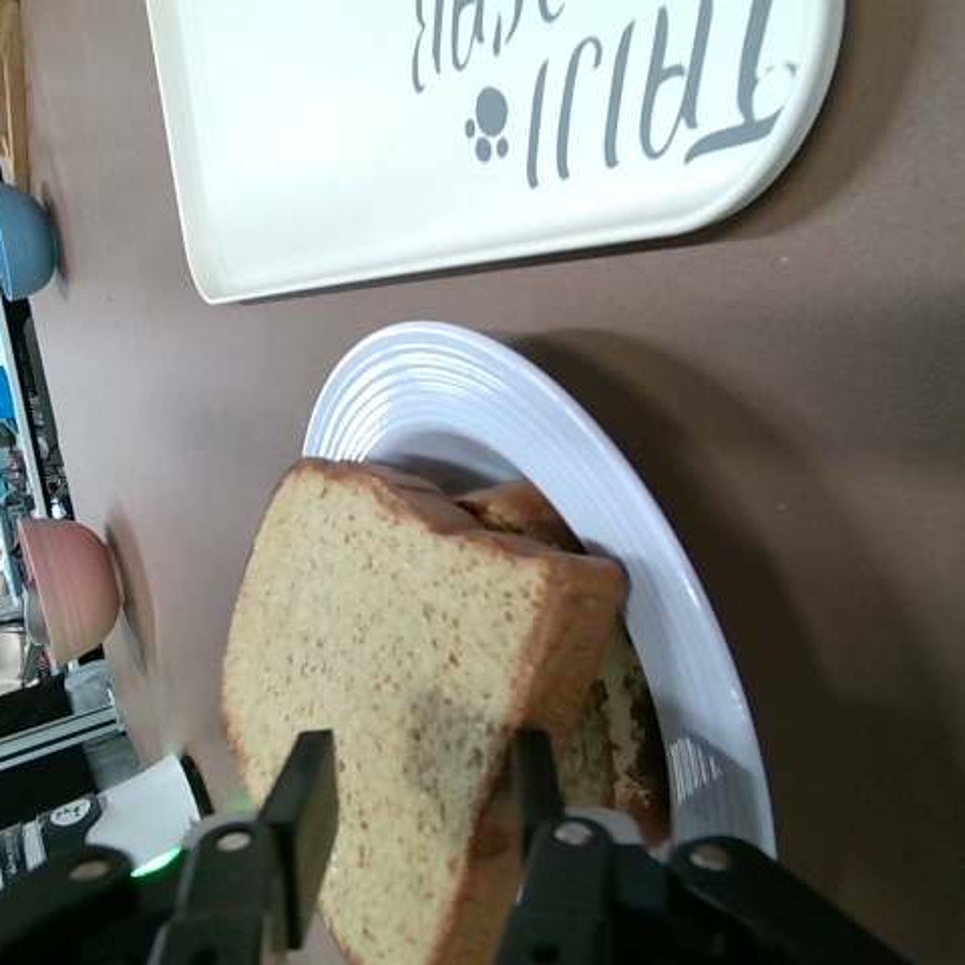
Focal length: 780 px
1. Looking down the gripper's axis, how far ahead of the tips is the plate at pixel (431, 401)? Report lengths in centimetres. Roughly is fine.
6 cm
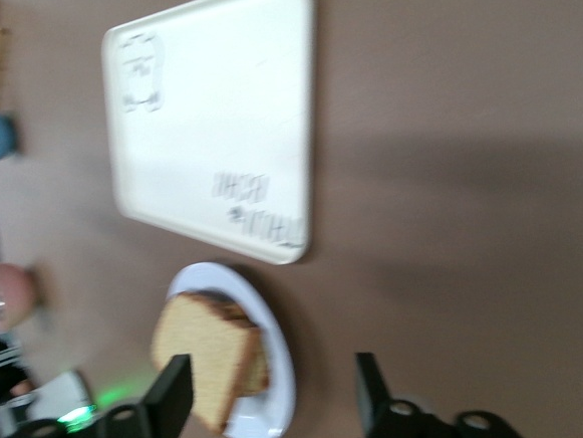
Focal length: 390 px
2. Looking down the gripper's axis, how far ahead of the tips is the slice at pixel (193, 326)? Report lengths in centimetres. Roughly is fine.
26 cm
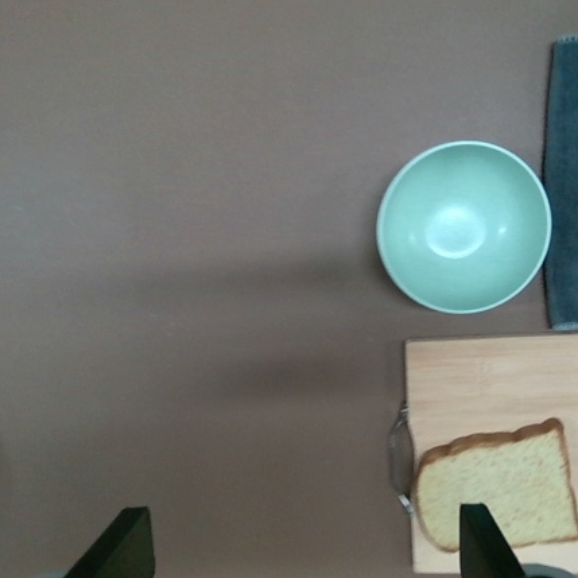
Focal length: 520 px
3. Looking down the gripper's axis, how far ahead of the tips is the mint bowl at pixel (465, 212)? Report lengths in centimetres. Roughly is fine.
29 cm
